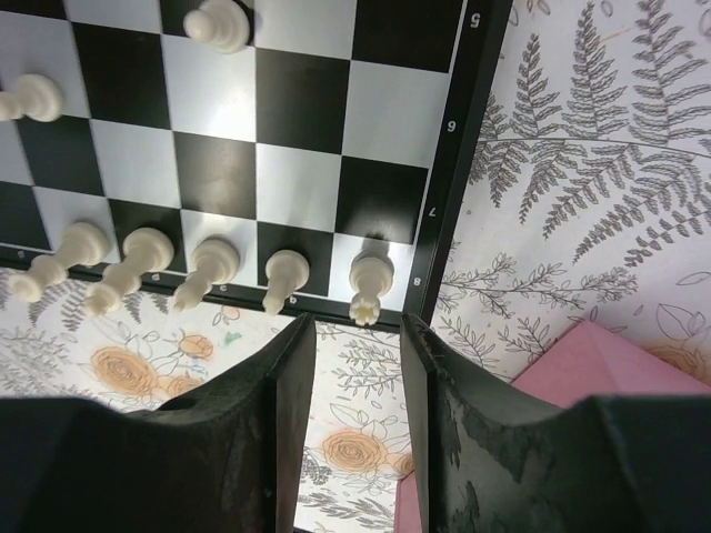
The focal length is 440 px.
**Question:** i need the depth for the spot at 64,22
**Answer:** 14.3 centimetres.

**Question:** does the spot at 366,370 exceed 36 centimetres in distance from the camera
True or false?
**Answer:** False.

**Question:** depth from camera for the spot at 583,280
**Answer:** 19.0 centimetres.

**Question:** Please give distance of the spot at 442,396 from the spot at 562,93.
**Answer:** 12.6 centimetres.

